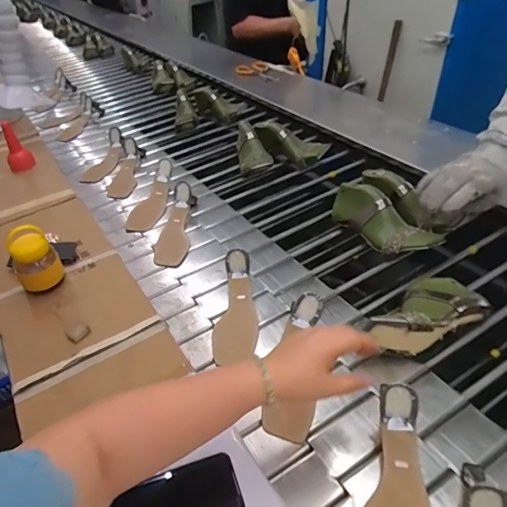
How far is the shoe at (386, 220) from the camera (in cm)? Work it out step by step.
Opposite edges: (342, 183), (434, 246)
Real span across the line of sight ≈ 22.4 cm
Span in the image = √((434 − 342)² + (246 − 183)²) = 112 px
Focal length ≈ 410 px
Depth = focal length × real span ÷ span in the image = 410 × 22.4 ÷ 112 = 82.0 cm
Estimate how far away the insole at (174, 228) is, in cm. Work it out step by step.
Opposite edges: (189, 184), (159, 266)
Real span across the line of sight ≈ 19.6 cm
Span in the image = √((189 − 159)² + (266 − 184)²) = 87 px
Depth = focal length × real span ÷ span in the image = 410 × 19.6 ÷ 87 = 92.4 cm
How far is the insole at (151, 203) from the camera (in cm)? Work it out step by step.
Opposite edges: (170, 161), (128, 232)
Real span across the line of sight ≈ 20.5 cm
Span in the image = √((170 − 128)² + (232 − 161)²) = 82 px
Depth = focal length × real span ÷ span in the image = 410 × 20.5 ÷ 82 = 102.5 cm
